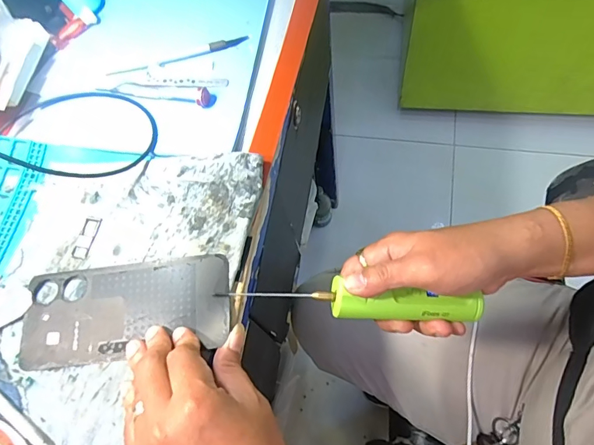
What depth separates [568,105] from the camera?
1219 millimetres

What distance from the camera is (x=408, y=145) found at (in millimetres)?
1301

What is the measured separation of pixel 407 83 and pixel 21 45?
40.53 inches

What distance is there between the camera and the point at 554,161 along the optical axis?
1.25 m

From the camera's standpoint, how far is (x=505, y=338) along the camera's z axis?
1.513 feet

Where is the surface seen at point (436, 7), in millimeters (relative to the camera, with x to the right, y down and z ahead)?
(331, -511, 982)

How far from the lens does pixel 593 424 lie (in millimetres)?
307

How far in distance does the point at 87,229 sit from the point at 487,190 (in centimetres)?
119.5

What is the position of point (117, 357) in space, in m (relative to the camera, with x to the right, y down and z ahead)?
(-0.137, 0.103, 0.316)

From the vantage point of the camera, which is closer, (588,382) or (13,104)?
(588,382)

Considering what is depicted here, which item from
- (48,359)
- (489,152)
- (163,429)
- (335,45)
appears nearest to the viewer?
(163,429)

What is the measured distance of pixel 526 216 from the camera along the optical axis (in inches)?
12.73

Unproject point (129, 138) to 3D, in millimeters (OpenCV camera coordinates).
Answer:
(-161, -81, 396)

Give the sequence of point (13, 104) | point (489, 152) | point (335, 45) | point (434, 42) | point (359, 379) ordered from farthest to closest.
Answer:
point (335, 45) > point (489, 152) > point (434, 42) > point (359, 379) > point (13, 104)

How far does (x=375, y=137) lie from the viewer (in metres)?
1.34

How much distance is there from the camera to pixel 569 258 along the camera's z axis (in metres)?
0.32

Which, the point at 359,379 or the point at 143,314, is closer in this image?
the point at 143,314

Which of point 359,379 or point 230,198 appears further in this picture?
point 359,379

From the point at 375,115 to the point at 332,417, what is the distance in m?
0.97

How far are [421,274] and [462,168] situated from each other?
3.567 ft

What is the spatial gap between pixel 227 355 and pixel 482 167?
1.19 m

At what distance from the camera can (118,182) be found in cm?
37.8

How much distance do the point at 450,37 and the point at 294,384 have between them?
92.4 centimetres
